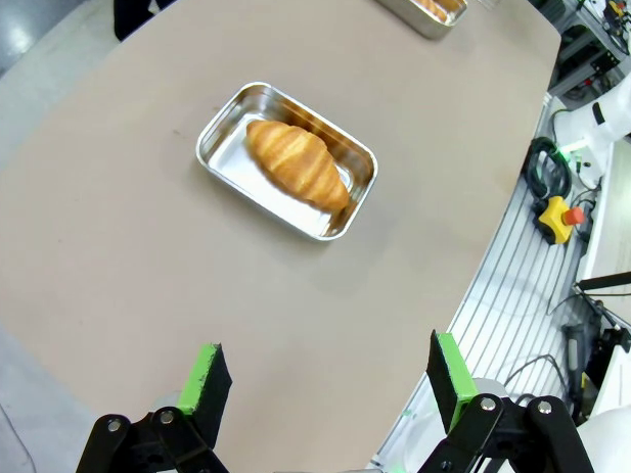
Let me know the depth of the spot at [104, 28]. ~1322 mm
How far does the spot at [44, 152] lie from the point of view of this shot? ~371 mm
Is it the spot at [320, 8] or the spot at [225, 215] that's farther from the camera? the spot at [320, 8]
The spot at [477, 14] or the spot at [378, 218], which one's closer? the spot at [378, 218]
